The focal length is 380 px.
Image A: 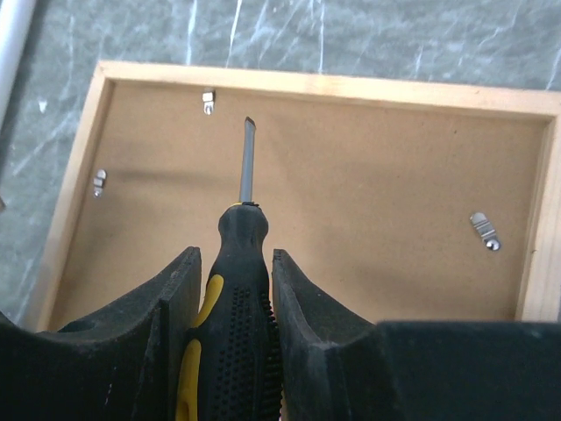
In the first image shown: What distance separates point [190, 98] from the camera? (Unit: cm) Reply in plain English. I'd say 28.6 cm.
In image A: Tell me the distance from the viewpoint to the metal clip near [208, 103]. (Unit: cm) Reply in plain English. Around 27.9 cm.
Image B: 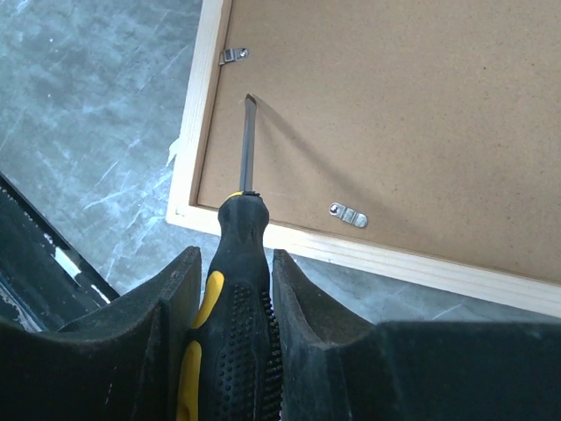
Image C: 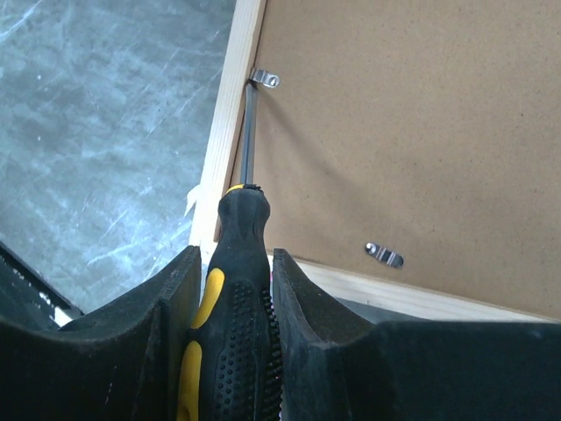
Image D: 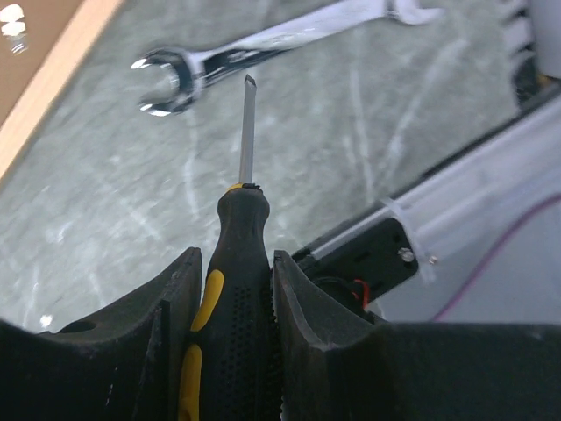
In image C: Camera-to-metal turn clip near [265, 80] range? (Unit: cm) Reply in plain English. That's 23.3 cm.
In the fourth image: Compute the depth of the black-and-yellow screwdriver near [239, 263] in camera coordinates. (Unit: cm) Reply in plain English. Looks like 12.7 cm.
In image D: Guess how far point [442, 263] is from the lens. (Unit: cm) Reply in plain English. 38.2 cm or so.
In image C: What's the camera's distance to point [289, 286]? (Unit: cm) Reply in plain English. Depth: 10.2 cm.
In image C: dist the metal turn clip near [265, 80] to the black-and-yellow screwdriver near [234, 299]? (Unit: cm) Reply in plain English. My estimate is 15.9 cm.
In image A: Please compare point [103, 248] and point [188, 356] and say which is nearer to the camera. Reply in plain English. Point [188, 356] is closer.
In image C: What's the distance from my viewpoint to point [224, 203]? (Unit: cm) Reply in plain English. Approximately 15.3 cm.
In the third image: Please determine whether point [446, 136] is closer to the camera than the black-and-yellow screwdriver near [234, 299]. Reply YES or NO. NO
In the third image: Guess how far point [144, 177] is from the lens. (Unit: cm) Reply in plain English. 24.9 cm, roughly.
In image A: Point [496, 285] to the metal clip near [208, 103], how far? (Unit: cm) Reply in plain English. Approximately 22.0 cm.
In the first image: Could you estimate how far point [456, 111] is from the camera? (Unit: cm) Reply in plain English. Looks like 23.4 cm.
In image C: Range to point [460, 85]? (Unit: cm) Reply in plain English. Point [460, 85] sits about 21.8 cm away.
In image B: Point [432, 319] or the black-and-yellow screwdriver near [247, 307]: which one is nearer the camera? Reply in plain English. The black-and-yellow screwdriver near [247, 307], by the look of it.
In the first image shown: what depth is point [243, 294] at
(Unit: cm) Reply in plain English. Roughly 11.8 cm.
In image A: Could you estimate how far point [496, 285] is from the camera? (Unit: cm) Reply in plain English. Estimated at 21.9 cm.
